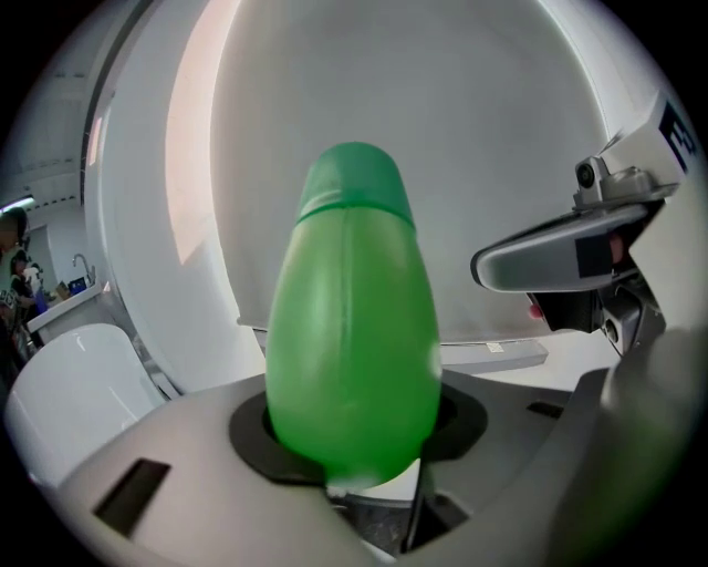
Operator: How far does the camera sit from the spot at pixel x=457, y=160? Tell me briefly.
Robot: About 155 millimetres.
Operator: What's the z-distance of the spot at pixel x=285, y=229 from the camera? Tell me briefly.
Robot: 230 millimetres.
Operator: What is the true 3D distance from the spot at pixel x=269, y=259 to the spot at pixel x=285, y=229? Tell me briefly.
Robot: About 60 millimetres.
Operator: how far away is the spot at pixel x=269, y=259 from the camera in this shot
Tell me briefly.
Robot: 254 millimetres from the camera.
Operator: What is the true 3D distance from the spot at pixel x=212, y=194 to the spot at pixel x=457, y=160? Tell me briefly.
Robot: Approximately 390 millimetres.
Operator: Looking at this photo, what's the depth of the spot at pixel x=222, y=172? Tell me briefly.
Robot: Its depth is about 213 millimetres.
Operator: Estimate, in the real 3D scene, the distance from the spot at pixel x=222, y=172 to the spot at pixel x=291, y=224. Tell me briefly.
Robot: 173 millimetres
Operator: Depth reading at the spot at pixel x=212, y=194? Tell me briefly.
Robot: It's about 230 millimetres away.
